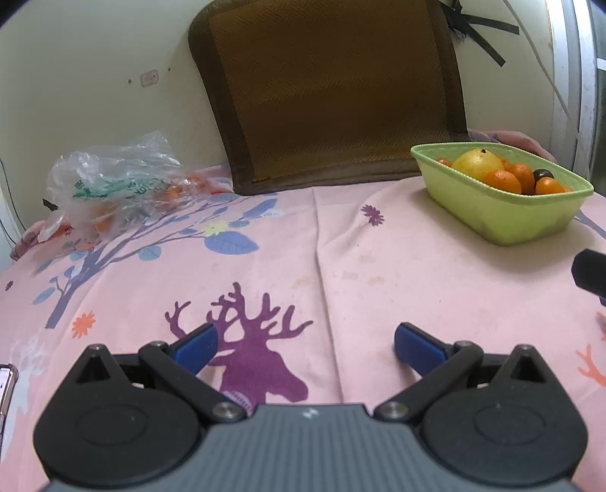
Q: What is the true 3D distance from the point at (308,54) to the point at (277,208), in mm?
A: 233
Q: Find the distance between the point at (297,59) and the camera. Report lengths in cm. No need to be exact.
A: 32
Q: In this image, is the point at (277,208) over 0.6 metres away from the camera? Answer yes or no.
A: No.
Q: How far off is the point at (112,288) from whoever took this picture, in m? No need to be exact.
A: 0.22
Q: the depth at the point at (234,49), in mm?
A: 310
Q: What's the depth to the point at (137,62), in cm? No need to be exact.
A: 31
